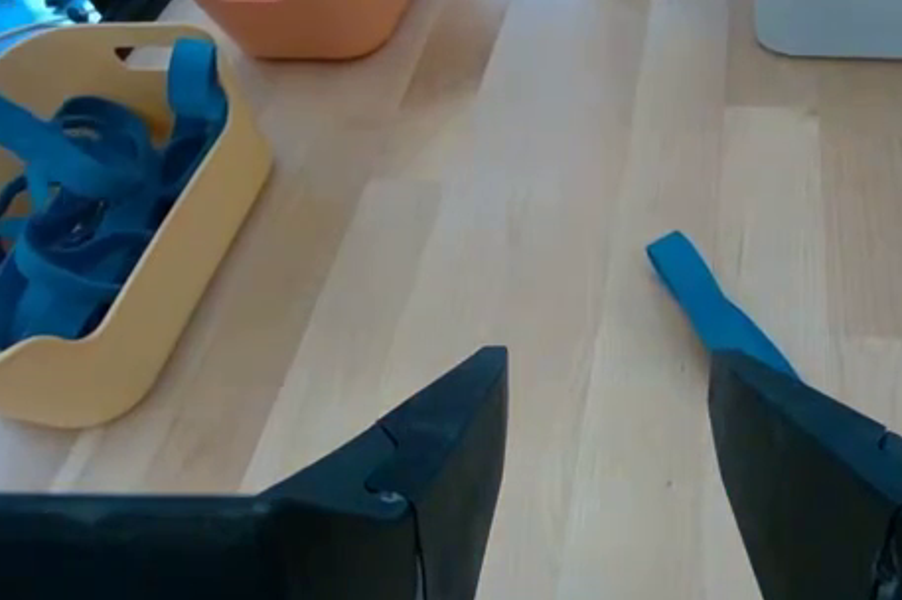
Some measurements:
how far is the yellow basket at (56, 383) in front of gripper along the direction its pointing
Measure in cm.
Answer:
12.6
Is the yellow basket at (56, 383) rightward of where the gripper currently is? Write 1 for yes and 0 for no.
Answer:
0
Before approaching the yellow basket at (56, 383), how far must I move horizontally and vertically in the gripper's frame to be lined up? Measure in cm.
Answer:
left: 20.5, then down: 7.2
